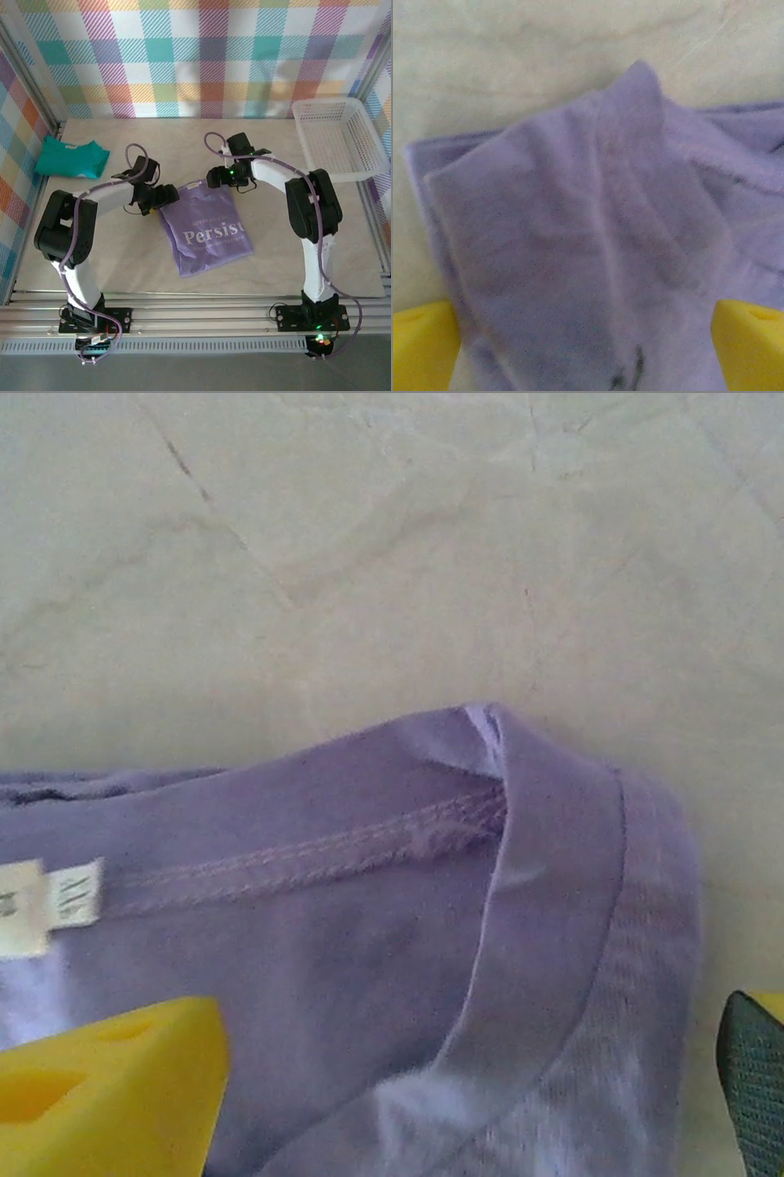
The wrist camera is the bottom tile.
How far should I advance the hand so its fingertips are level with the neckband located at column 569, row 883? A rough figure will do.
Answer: 0.01 m
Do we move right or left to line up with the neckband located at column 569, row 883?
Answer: right
